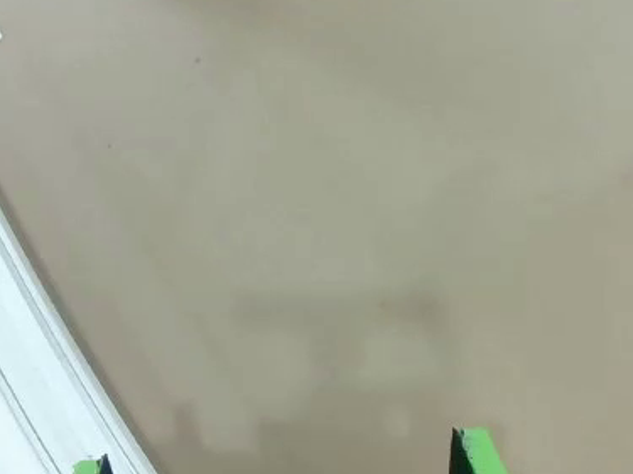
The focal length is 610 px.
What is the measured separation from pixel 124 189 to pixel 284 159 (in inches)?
2.84

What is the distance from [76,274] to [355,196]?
0.126m

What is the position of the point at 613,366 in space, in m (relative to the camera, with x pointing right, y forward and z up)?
(0.127, 0.235, -0.053)

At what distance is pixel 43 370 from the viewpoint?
241 mm

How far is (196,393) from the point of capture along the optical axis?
24.1 cm

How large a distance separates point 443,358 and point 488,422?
0.107ft

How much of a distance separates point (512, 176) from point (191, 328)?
0.150 m

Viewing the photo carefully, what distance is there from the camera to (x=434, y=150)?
0.843 feet

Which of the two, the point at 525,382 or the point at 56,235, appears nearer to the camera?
the point at 525,382

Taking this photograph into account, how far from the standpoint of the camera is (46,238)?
25.7 cm

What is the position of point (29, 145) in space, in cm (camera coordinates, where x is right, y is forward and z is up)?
(-13.6, 26.7, 4.6)

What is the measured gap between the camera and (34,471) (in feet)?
0.763

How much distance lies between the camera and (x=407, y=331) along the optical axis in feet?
0.795

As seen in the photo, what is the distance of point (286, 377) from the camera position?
241 millimetres

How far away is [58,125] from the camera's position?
269 mm

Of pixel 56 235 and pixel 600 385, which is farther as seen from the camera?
pixel 56 235

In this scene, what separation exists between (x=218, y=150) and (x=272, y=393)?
10.6 centimetres

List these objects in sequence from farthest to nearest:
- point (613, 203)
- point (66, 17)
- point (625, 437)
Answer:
point (66, 17), point (613, 203), point (625, 437)

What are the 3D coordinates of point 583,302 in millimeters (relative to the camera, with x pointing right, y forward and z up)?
(113, 241, -26)

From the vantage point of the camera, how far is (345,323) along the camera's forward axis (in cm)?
24.4

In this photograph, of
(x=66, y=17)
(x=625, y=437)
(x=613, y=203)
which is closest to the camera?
(x=625, y=437)

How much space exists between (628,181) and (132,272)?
0.223 metres
